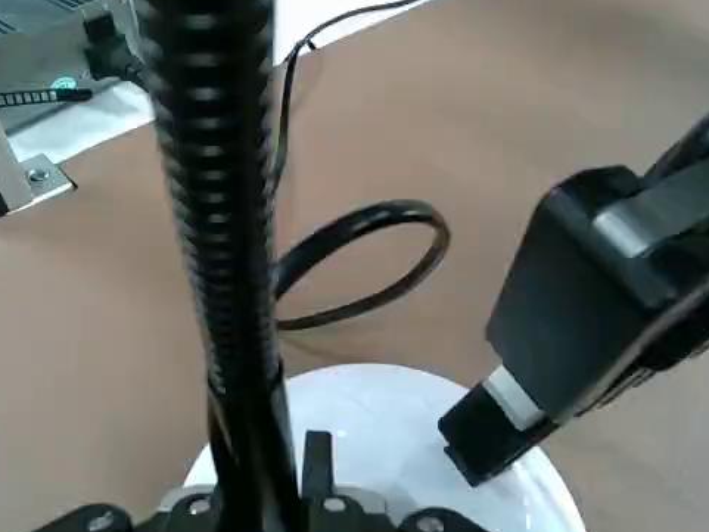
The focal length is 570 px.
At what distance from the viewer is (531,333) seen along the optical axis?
12.7 centimetres

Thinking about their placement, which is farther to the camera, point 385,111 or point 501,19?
point 501,19

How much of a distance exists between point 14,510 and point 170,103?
209 mm

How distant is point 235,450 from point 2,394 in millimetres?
185

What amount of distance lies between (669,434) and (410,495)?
0.376 ft

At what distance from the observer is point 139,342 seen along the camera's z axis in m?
0.254

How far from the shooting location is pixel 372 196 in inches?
13.07

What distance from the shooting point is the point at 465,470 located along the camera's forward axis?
19.3 centimetres

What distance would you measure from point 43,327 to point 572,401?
9.19 inches

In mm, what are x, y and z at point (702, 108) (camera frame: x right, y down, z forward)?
(241, -110, 414)

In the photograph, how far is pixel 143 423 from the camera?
22.7 cm

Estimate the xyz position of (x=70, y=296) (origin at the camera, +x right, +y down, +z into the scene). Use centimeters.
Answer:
(-13.9, 1.5, 27.0)

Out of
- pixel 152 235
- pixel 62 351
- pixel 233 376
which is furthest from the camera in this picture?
pixel 152 235

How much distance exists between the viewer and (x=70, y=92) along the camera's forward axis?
1.217 ft

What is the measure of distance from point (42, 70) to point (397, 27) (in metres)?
0.279

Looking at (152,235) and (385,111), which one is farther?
(385,111)

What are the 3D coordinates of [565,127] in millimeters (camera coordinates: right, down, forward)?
(139, -92, 390)

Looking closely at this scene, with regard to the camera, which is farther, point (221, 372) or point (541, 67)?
point (541, 67)

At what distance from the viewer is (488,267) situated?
29.8 centimetres

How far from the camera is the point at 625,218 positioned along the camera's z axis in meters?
0.103

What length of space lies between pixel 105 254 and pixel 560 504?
0.238m

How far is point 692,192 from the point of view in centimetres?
10.5

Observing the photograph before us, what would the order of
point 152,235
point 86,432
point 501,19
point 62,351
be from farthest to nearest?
point 501,19
point 152,235
point 62,351
point 86,432
